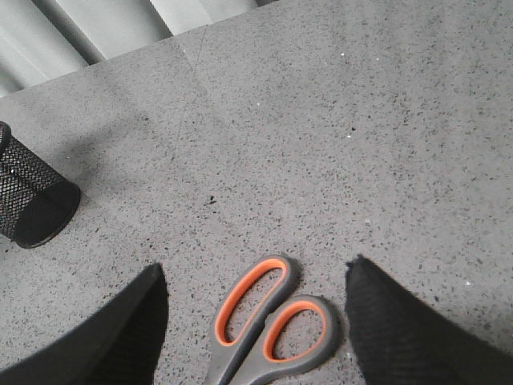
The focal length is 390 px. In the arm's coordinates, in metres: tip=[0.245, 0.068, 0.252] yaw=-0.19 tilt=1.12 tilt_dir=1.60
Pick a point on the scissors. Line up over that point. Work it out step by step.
Scissors: pixel (244, 360)
Spot straight below the gripper: below the image
Gap right in the image ≈ -0.069 m
Gap up in the image ≈ 0.023 m
Image right, in the arm's axes = (cos(yaw), sin(yaw)) = (cos(-0.19), sin(-0.19)) = (0.982, -0.189)
Image up, in the arm's axes = (-sin(yaw), cos(yaw)) = (0.189, 0.982)
Move = gap right * image right + gap up * image up = -0.069 * (0.982, -0.189) + 0.023 * (0.189, 0.982) = (-0.063, 0.036) m
Goal = tip + move = (0.245, 0.068) + (-0.063, 0.036) = (0.182, 0.104) m
Length of the move = sqrt((-0.063)^2 + 0.036^2) = 0.073 m
Already lined up (within 0.02 m)? 0.073 >= 0.02, so no
